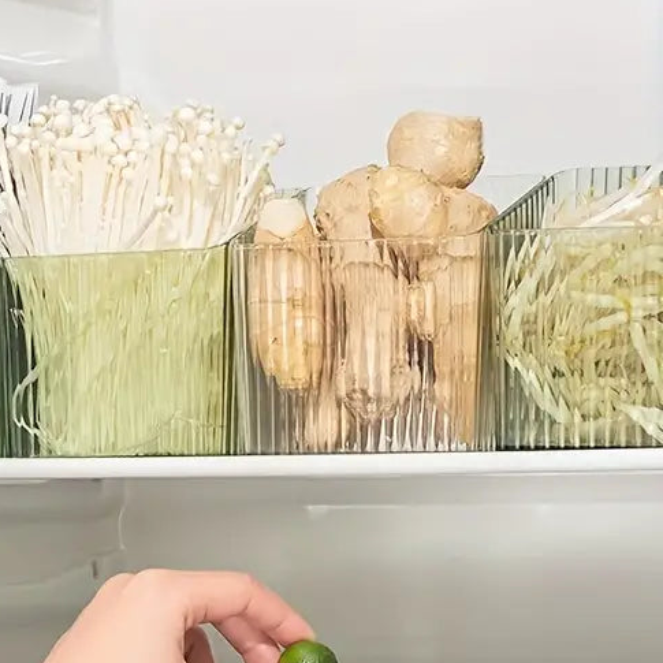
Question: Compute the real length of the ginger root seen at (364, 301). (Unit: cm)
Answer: 11.1

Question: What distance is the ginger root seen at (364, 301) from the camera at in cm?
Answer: 108.9

